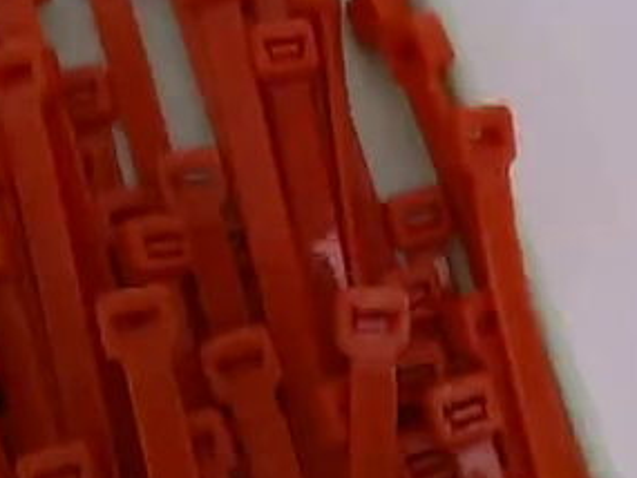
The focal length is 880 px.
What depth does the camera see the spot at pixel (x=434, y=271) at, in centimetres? 12.4 centimetres
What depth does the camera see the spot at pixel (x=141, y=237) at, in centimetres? 11.8 centimetres
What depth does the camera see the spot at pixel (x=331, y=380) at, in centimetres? 11.5 centimetres
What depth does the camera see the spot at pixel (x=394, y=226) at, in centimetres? 12.5 centimetres
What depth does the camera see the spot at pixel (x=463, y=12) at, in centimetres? 14.1 centimetres
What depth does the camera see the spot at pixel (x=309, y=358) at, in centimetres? 11.7 centimetres
